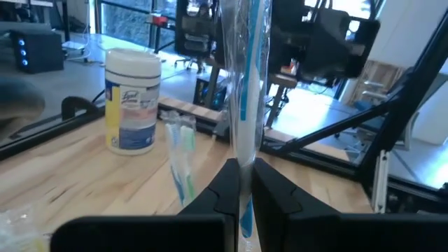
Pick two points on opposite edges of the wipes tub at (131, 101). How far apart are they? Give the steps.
Physical size ~ 10.1 cm
Edge pixels: (106, 101), (157, 101)
Apparent size = 157 - 106 = 51 px
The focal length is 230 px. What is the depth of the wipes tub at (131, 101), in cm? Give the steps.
Distance = focal length * physical size / apparent size = 230 * 10.1 / 51 = 45.5 cm
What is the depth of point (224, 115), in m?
0.735
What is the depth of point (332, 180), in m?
0.597
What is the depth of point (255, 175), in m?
0.089
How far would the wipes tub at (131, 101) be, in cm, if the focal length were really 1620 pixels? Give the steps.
Distance = focal length * physical size / apparent size = 1620 * 10.1 / 51 = 320.8 cm
